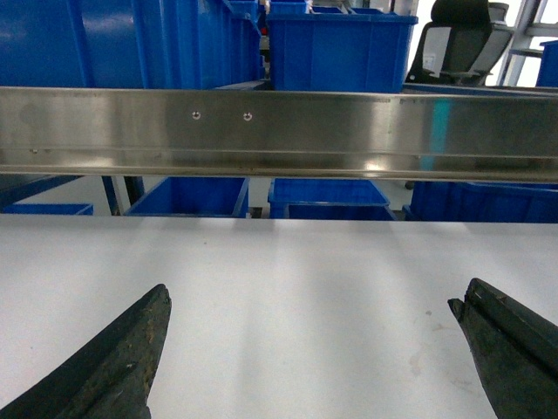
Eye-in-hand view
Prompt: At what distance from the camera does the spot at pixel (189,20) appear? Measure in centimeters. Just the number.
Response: 44.1

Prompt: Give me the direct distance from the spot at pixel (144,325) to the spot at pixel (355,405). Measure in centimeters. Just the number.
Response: 24.2

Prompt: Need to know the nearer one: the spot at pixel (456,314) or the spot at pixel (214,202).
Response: spot at pixel (456,314)

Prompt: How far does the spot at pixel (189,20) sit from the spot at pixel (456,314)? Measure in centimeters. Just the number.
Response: 47.2

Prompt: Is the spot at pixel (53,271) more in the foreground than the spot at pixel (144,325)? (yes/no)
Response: No

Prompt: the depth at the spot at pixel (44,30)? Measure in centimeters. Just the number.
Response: 36.9

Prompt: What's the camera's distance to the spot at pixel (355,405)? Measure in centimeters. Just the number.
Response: 27.3

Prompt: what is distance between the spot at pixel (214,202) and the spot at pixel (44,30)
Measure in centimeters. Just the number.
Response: 106.6

